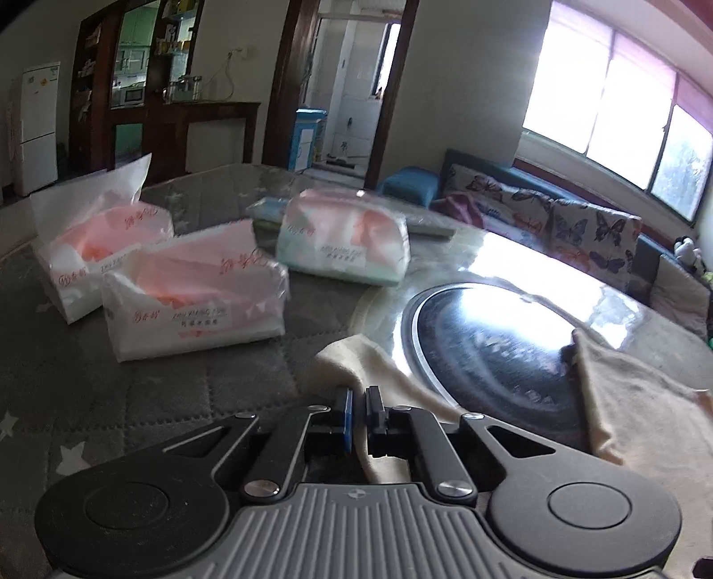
| the spot at pixel (338, 97) distance from lens | 11.6 feet. |
| the spot at pixel (411, 166) camera distance | 5.4 feet. |
| the spot at pixel (565, 134)/the spot at pixel (158, 288) closer to camera | The spot at pixel (158, 288). |
| estimated depth of the spot at pixel (508, 156) | 5.4 feet. |
| the spot at pixel (276, 150) z distance from camera | 7.0 feet. |
